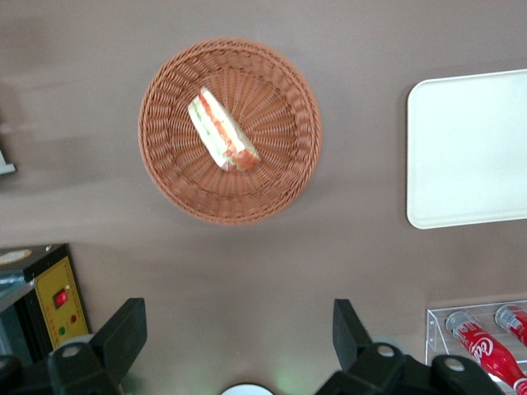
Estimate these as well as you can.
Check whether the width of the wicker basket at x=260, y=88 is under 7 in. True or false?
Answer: false
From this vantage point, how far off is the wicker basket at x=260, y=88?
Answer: 20.9 in
